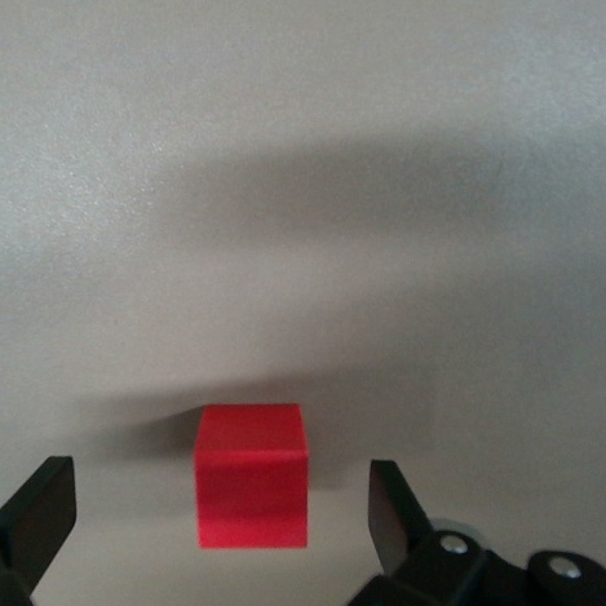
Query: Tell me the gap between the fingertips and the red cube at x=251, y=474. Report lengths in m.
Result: 0.029 m.
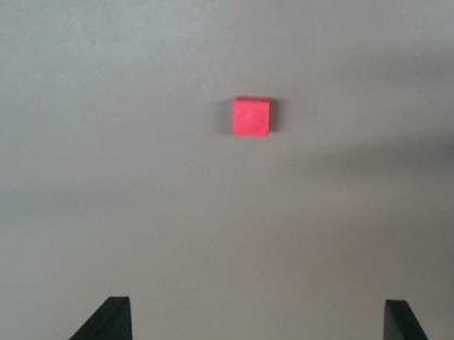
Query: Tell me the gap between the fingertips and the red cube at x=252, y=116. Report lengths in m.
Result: 0.284 m.
